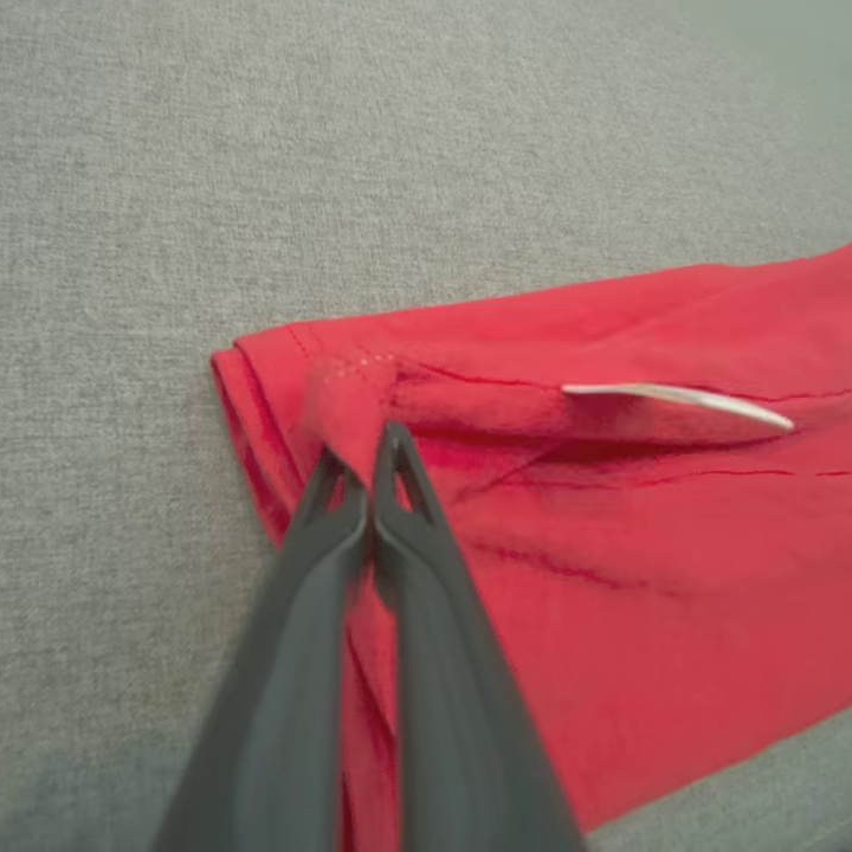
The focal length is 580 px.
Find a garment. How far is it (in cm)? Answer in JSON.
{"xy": [733, 566], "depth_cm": 15.9}
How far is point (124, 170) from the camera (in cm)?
15.1
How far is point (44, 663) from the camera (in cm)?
10.8
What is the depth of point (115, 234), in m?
0.143
